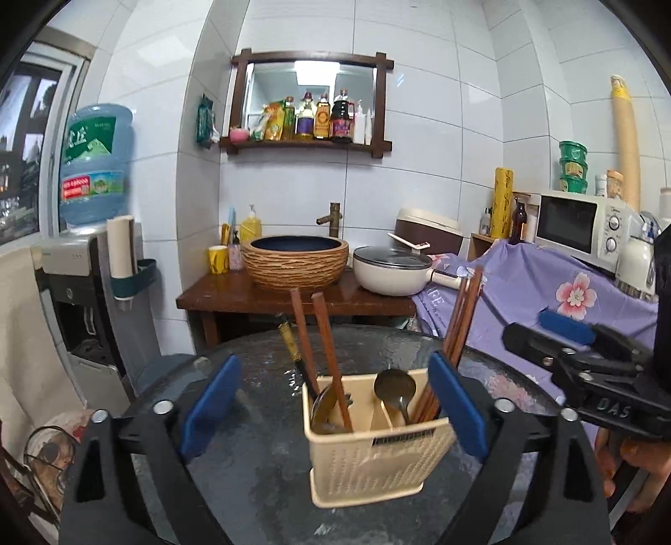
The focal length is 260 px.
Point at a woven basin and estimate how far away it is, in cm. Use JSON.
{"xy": [283, 263], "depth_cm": 76.4}
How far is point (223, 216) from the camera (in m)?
1.104
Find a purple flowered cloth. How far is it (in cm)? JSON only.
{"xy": [527, 278], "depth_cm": 77.6}
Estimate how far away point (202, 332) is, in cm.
91.7
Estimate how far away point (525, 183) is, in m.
0.965
